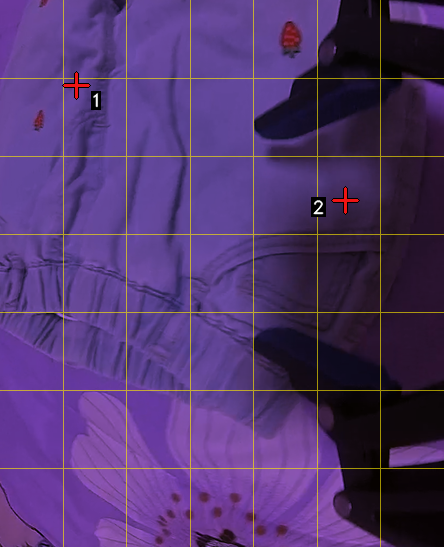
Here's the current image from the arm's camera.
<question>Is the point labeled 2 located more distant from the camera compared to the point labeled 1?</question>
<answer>no</answer>
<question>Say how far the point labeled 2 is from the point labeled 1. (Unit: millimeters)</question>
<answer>Close to 178 millimeters.</answer>
